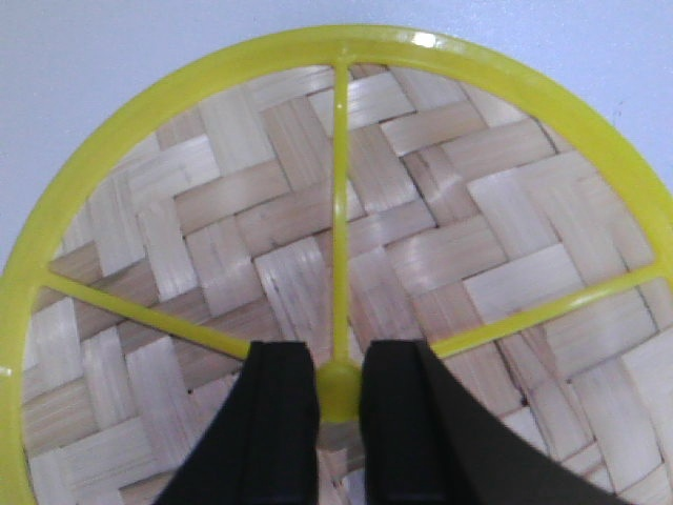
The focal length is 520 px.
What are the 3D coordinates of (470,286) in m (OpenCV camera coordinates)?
(0.037, 0.013, 0.140)

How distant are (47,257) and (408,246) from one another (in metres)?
0.11

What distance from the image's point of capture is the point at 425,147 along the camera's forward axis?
154 mm

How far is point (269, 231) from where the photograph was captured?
0.14 m

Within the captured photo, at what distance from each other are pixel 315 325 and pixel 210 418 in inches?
1.39

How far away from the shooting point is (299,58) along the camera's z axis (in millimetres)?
163

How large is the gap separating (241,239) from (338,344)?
0.04 metres

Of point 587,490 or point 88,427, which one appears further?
point 88,427

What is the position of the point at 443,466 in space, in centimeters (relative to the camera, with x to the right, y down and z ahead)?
(1.7, 3.4, 7.9)

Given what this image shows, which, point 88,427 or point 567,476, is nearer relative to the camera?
point 567,476

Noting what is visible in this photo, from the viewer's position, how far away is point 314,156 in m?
0.15

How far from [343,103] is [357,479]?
0.10 m

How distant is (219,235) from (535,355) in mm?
91

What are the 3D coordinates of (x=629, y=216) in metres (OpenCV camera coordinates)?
(0.085, -0.007, 0.149)

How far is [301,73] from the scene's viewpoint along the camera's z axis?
0.533ft

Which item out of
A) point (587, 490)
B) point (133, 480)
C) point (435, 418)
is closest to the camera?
point (587, 490)

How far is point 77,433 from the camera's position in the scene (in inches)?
5.44

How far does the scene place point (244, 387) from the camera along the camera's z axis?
9.5 centimetres

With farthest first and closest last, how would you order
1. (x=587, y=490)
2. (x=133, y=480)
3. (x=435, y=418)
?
(x=133, y=480) > (x=435, y=418) > (x=587, y=490)

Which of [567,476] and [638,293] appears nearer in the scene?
[567,476]

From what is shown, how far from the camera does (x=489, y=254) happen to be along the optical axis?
143 mm

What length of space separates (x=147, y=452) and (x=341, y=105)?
0.11 m

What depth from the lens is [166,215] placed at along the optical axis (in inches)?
5.97
